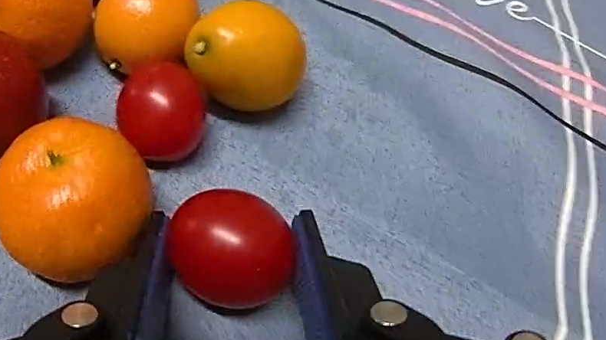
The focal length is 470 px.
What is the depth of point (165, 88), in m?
0.14
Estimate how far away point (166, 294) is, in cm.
10.2
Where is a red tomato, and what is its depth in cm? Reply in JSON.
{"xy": [232, 249], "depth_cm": 10.1}
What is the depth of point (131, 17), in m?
0.15
